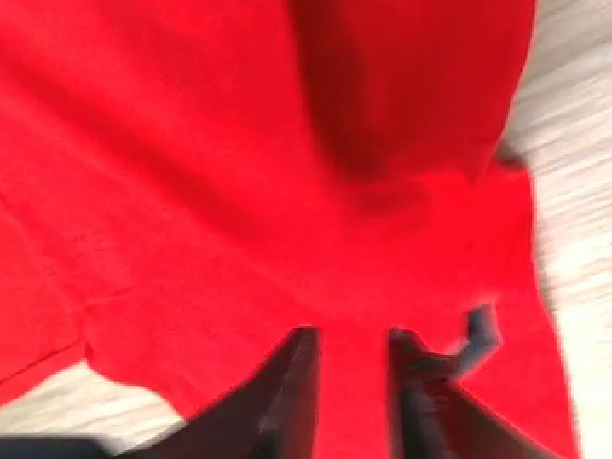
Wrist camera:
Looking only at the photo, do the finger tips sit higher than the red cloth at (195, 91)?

no

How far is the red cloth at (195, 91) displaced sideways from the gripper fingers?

left by 4.5 cm

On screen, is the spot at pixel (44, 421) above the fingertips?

no

